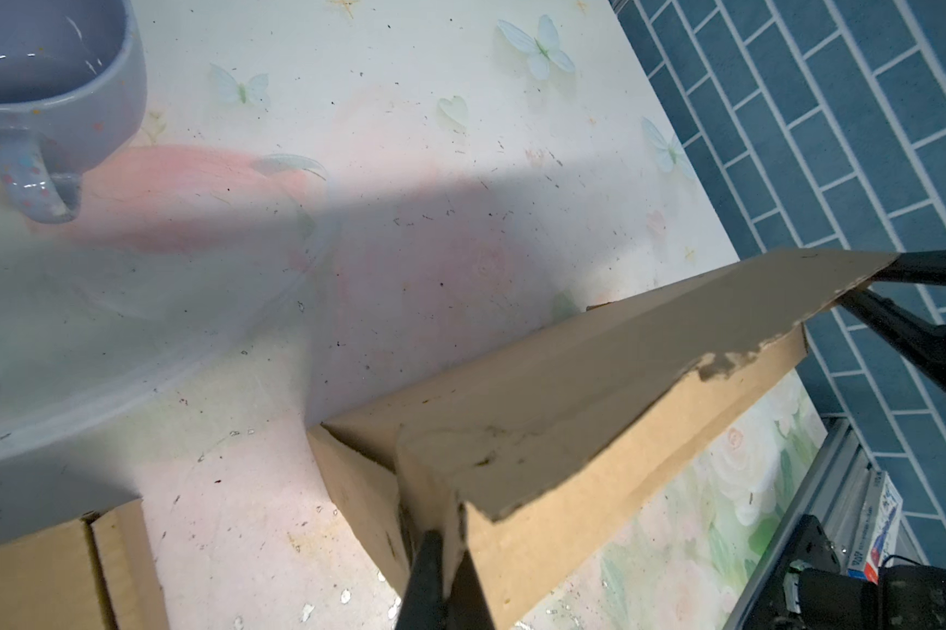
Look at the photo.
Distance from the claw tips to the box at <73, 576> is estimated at 0.167m.
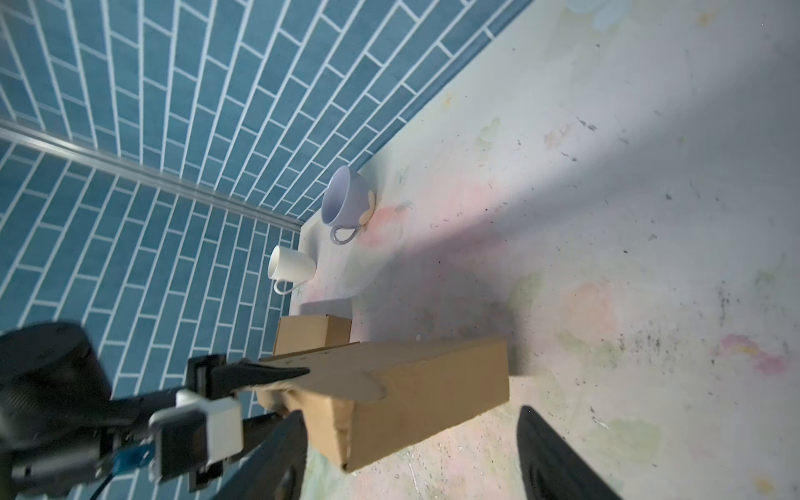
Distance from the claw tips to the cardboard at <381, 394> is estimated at 0.092m.
